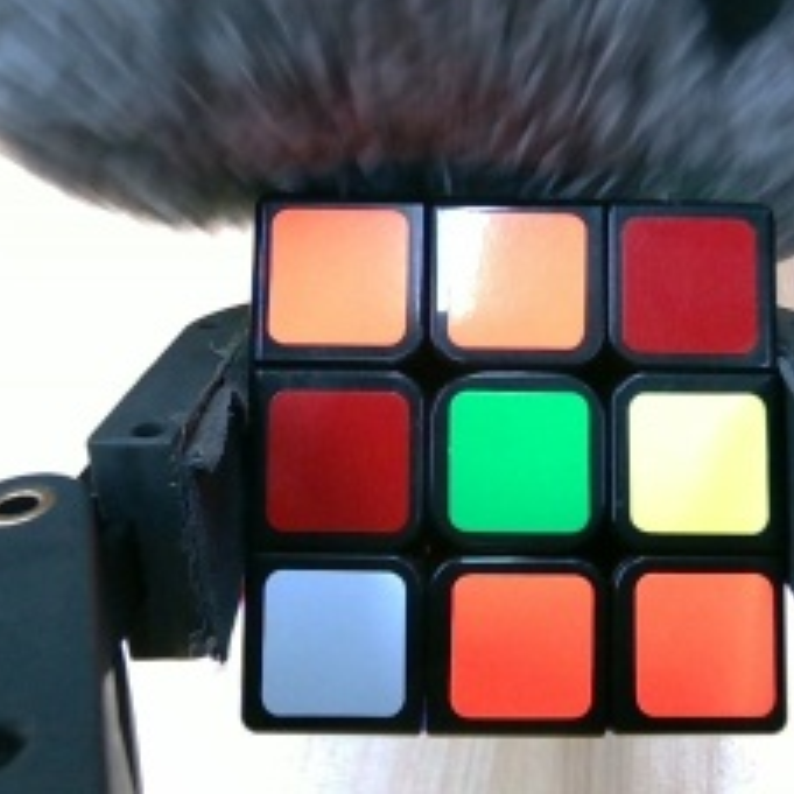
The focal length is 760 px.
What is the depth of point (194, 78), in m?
0.09
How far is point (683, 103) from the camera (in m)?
0.09
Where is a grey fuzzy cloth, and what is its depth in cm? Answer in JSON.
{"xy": [194, 82], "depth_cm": 9.1}
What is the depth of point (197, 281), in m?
0.29
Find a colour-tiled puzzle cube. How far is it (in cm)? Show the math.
Pixel: (515, 529)
Edge pixels: (254, 465), (783, 470)
Apparent size = √((783 - 254)² + (470 - 465)²) = 529 px
Actual size ≈ 6.1 cm
Distance from the camera = focal length · actual size / apparent size = 760 · 6.1 / 529 = 8.8 cm
